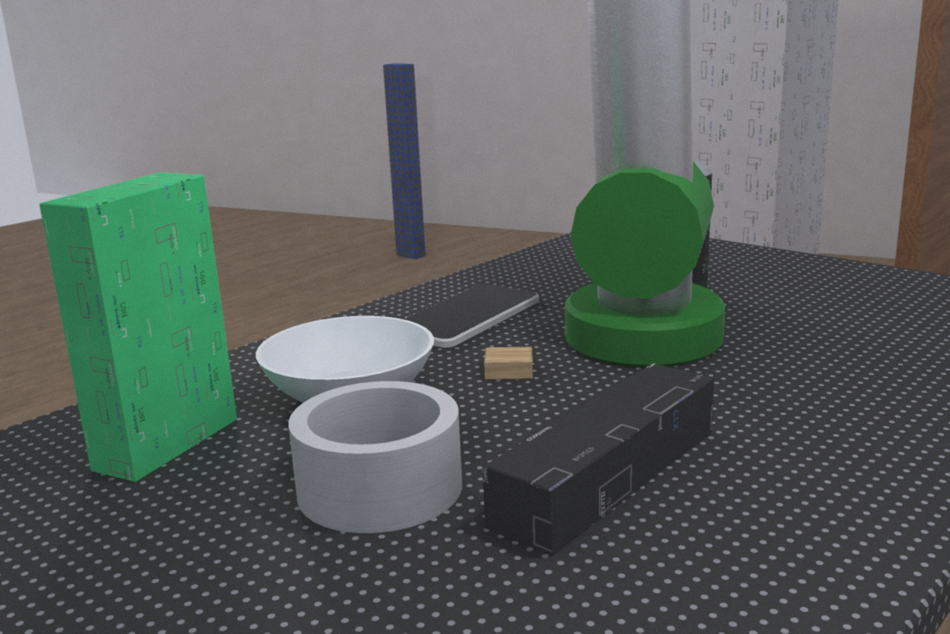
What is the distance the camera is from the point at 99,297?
545 mm

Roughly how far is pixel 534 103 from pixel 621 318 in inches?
138.89

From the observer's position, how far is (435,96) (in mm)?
4325

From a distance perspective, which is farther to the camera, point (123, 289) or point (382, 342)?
point (382, 342)

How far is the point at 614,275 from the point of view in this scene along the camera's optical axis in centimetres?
71.2

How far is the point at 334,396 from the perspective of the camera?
0.57 metres

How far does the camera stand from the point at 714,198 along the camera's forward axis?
8.036ft

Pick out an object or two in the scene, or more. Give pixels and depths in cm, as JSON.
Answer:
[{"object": "phone", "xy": [472, 312], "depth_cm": 83.3}]

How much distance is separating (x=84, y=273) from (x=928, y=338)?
24.28 inches

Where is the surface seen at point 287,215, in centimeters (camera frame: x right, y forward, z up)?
(-94.4, 482.3, 51.0)

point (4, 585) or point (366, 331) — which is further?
point (366, 331)

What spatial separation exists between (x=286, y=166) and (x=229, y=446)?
4347 mm

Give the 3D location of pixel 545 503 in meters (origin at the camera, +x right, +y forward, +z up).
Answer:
(0.035, 0.482, -0.094)

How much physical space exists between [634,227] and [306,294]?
2.96 metres

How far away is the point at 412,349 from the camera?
2.349 feet

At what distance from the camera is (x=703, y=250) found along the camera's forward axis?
0.83 meters

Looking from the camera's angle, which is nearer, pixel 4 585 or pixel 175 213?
pixel 4 585

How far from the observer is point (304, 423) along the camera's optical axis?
540mm
